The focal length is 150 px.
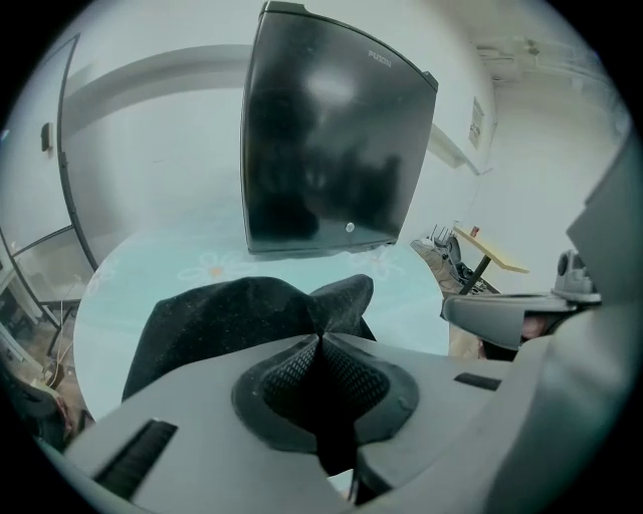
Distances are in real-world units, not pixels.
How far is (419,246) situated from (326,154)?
175.8cm

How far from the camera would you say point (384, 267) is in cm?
34.1

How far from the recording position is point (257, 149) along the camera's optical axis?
7.26 inches

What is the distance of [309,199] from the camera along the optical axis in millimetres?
255

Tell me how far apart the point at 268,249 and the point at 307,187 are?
137 mm

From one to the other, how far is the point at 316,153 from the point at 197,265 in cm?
31.5

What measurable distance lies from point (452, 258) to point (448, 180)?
1.172 m

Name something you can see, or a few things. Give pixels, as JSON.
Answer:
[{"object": "bag", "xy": [222, 321]}]

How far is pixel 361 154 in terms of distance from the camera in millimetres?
237

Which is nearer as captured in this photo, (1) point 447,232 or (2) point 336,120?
(2) point 336,120

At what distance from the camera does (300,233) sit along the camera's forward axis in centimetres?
28.8

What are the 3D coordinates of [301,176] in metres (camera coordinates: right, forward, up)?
(-0.031, 0.228, 0.133)

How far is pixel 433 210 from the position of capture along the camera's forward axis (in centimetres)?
149.9

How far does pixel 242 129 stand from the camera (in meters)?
0.165

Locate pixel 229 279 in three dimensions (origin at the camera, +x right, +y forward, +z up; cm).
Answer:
(-16.7, 25.2, -4.1)

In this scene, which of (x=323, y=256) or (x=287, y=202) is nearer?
(x=287, y=202)

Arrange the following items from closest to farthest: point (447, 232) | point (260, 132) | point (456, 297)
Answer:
point (456, 297)
point (260, 132)
point (447, 232)

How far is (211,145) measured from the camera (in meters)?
0.530
